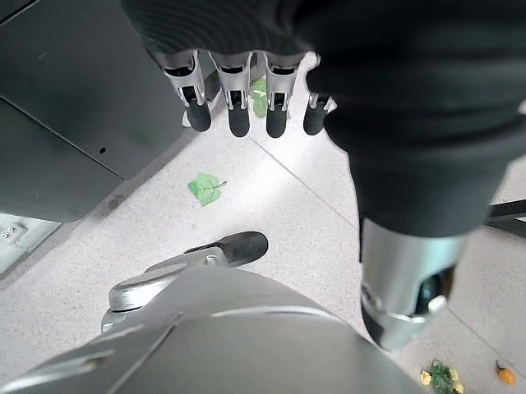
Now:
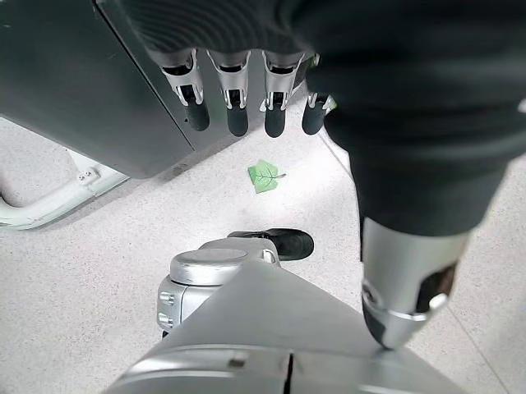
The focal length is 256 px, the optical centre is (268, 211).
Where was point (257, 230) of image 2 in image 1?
[210, 242]
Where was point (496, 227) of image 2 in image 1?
hidden
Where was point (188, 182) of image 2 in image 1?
[128, 212]
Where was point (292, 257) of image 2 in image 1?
[249, 259]
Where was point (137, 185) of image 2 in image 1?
[72, 228]
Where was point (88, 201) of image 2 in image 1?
[21, 259]
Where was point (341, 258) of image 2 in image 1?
[298, 248]
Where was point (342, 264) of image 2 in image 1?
[300, 253]
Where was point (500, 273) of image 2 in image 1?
hidden
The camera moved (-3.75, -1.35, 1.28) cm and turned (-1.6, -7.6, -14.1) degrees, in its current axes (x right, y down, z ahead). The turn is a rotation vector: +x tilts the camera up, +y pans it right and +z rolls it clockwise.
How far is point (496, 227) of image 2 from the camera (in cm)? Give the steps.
Same point in image 1: hidden, so can't triangulate
Depth by eye ≈ 59.0 cm
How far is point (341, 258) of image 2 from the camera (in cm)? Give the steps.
Same point in image 1: (298, 248)
Lens distortion: small
With the camera's turn undone = (298, 248) rotated by (1.6, 7.6, 14.1) degrees = (323, 252)
Parallax in x = 323 − 341 = -18 px
Pixels from centre = 323 − 268 = 55 px
Depth = (focal length × move right − pixels from centre × move ahead) ÷ parallax = (256 × (-3.75) − 55 × 1.28) ÷ (-18) = (-960 − 70.4) ÷ (-18) = -1030.4 ÷ (-18) = 57.2 cm
